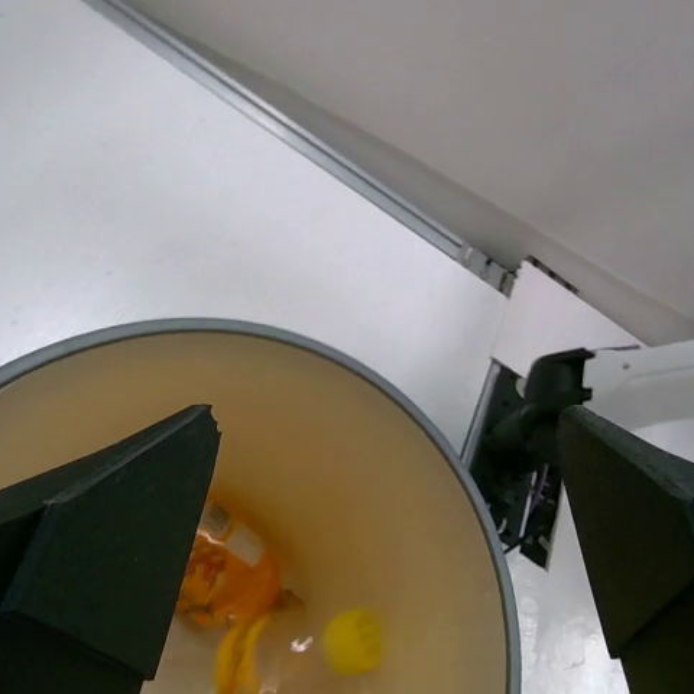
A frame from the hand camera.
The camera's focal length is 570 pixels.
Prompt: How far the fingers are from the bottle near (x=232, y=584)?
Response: Approximately 280 millimetres.

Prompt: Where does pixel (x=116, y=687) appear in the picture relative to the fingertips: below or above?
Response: Below.

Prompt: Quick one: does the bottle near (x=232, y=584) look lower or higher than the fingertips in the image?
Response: Lower.

